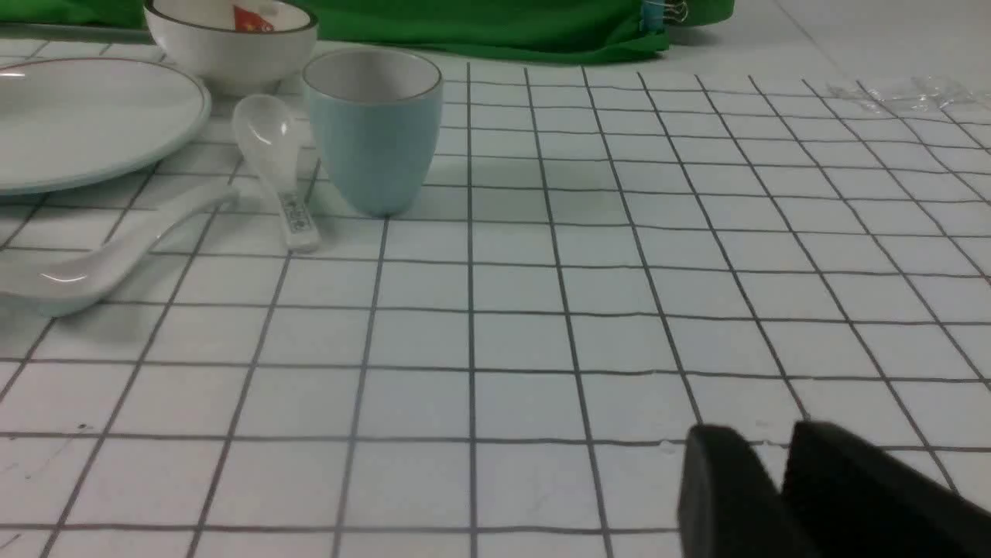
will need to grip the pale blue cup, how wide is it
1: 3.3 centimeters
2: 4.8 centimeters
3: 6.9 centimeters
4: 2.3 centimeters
3
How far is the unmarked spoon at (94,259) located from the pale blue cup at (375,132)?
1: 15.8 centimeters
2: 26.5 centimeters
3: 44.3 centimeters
1
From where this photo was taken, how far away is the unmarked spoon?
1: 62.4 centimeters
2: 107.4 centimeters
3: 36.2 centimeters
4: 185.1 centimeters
3
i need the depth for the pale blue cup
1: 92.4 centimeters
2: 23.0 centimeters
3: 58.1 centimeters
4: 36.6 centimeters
4
